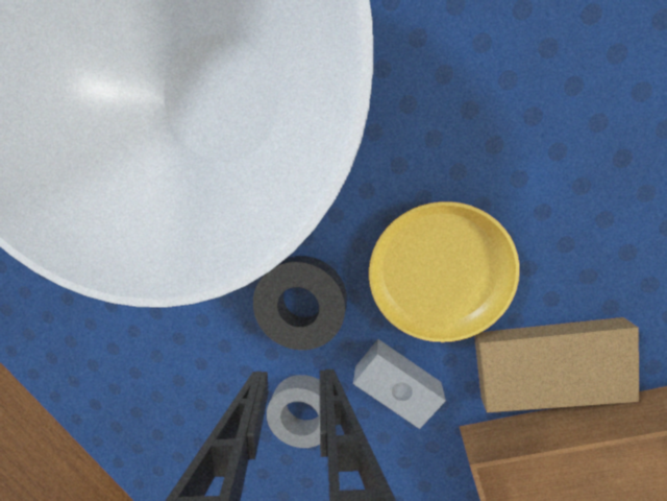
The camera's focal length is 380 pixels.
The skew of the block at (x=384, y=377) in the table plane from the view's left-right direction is 34°.
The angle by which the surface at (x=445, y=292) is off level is 0°.
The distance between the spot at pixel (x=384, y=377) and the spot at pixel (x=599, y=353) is 15 centimeters.
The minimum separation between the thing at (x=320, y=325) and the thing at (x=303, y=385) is 3 centimeters.
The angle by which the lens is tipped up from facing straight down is 16°.
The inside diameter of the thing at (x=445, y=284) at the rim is 10 centimeters.
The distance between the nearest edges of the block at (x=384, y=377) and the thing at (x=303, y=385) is 3 centimeters.
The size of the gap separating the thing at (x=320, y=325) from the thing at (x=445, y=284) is 2 centimeters.
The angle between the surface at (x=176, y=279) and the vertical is 9°.
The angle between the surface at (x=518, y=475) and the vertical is 90°.
